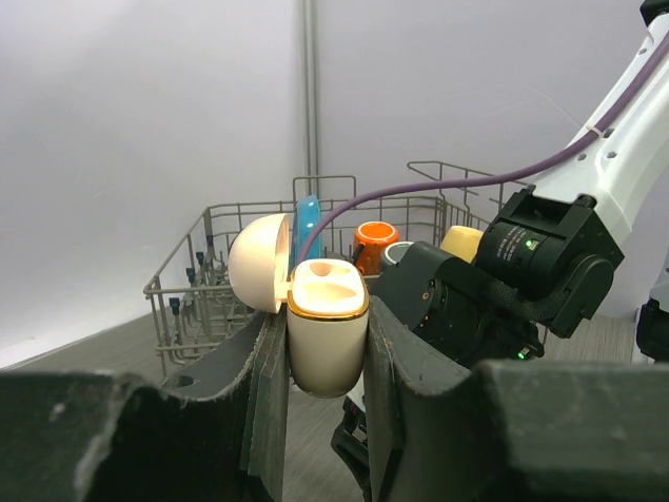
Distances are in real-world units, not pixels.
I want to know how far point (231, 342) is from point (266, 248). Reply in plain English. Point (231, 342) and point (266, 248) are 0.024m apart.
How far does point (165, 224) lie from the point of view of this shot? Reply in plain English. From the lens, point (165, 224) is about 0.772m away.
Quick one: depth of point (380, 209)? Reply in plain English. From the lens, point (380, 209) is about 0.938m away.
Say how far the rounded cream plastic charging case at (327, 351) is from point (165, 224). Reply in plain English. The straight-line distance between the rounded cream plastic charging case at (327, 351) and point (165, 224) is 0.742m.
